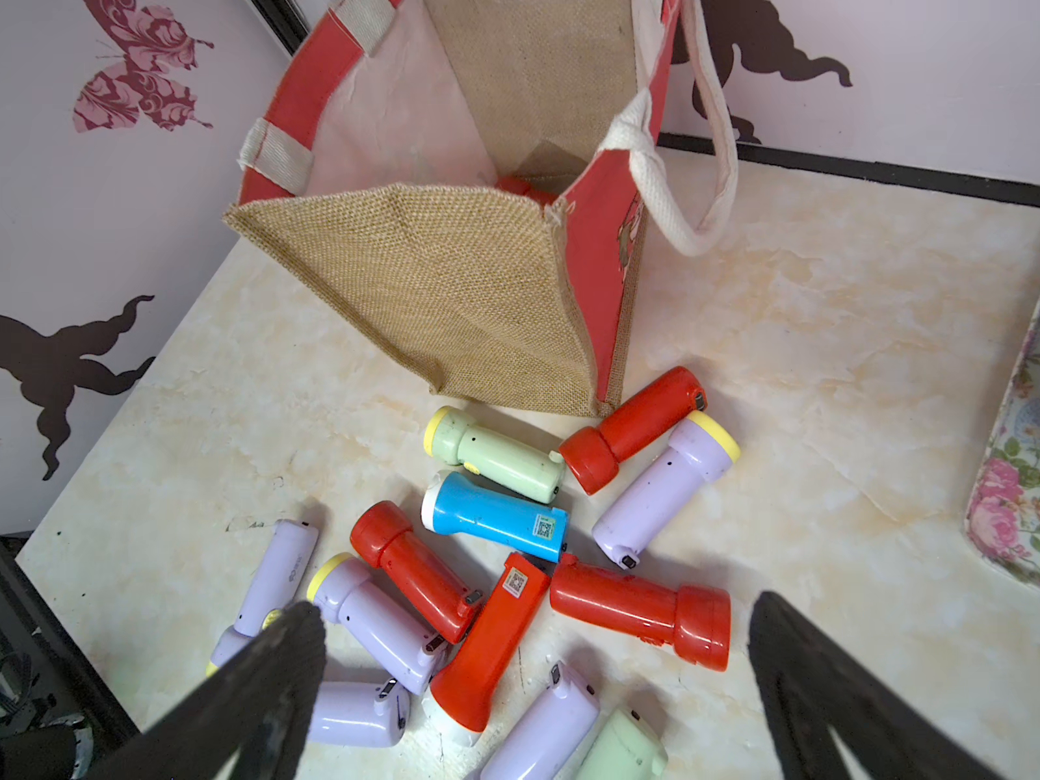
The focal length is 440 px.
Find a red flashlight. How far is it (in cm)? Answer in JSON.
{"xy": [593, 450], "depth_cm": 33.8}
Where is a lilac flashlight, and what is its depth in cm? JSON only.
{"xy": [701, 453], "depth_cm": 31.7}
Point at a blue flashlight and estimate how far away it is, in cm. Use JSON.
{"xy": [463, 507], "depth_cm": 35.2}
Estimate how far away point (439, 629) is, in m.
0.334
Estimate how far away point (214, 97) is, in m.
0.593
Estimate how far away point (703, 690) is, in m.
0.302
